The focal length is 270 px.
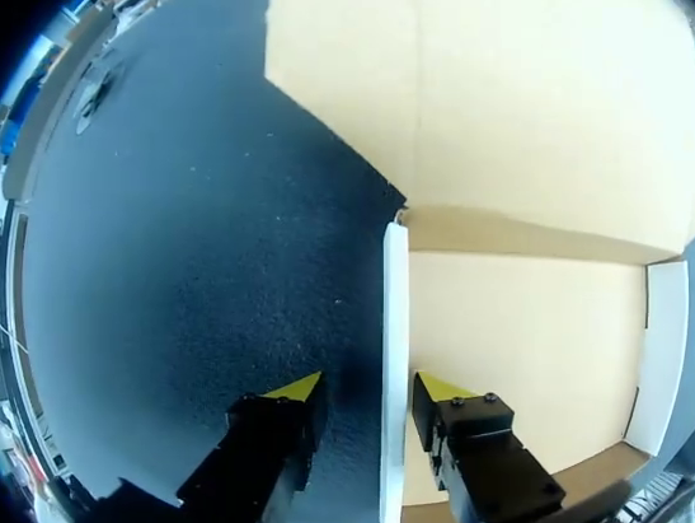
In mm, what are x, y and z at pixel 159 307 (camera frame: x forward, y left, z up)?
(122, 106, -23)

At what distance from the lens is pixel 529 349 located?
0.347 feet

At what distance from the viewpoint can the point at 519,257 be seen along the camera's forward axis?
0.111 metres

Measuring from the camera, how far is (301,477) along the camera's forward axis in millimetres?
64

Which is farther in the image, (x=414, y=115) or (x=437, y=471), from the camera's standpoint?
(x=414, y=115)

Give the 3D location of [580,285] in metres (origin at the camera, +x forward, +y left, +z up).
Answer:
(0.106, -0.128, -0.011)

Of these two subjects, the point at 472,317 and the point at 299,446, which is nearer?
the point at 299,446

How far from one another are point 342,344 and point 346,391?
0.022 metres

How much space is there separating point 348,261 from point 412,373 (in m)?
0.057

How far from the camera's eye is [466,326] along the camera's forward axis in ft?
0.360

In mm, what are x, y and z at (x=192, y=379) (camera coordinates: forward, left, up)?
(116, 85, -61)

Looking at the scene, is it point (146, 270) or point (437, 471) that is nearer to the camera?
point (437, 471)

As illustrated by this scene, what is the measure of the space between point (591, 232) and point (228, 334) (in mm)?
204

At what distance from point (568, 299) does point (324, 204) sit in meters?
0.136

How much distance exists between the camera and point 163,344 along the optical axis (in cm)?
11.9

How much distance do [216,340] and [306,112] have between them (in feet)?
0.408

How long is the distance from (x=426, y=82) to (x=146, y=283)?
192 millimetres

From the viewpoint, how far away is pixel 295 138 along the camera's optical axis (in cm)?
12.4

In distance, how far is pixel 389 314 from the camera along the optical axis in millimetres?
83

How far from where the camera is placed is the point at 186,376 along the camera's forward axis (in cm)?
11.6

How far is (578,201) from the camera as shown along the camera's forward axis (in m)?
0.105
